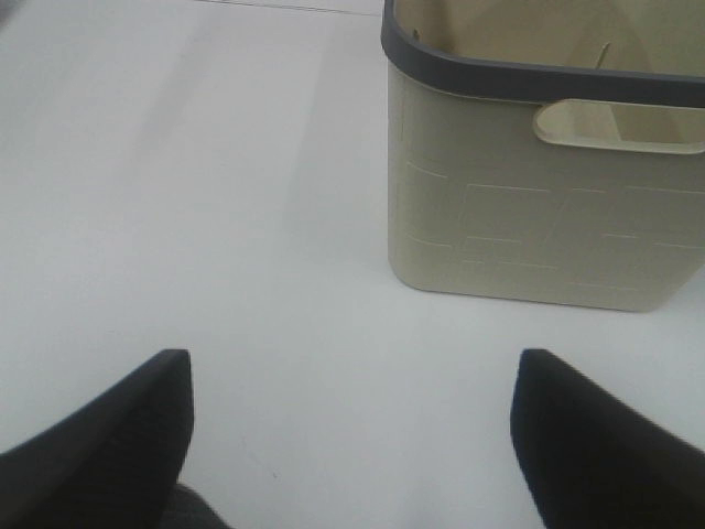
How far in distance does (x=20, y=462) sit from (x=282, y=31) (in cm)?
62.2

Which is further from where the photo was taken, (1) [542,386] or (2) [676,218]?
(2) [676,218]

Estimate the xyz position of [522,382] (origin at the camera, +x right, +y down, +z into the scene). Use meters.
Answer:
(0.035, 0.029, 0.115)

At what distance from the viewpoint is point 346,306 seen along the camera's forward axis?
40.5cm

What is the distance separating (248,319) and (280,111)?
23.5cm

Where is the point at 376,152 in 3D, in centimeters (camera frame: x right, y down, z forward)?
(2.2, -8.6, 50.8)

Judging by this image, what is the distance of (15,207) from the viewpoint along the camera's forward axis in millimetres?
463

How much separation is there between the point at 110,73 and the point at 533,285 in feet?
1.55

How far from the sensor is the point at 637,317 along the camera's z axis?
40.2cm

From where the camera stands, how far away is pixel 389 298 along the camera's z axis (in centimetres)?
41.0

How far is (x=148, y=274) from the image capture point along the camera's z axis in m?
0.42

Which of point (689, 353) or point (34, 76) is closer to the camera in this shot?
point (689, 353)

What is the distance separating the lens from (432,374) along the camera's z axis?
14.66 inches

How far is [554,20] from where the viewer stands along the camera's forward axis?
1.711 ft

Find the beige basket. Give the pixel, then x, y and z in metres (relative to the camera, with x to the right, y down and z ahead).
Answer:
(518,231), at (0.101, -0.008, 0.339)

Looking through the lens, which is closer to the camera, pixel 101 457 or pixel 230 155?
pixel 101 457

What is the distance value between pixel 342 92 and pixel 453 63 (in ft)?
1.09

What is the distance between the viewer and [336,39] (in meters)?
0.62
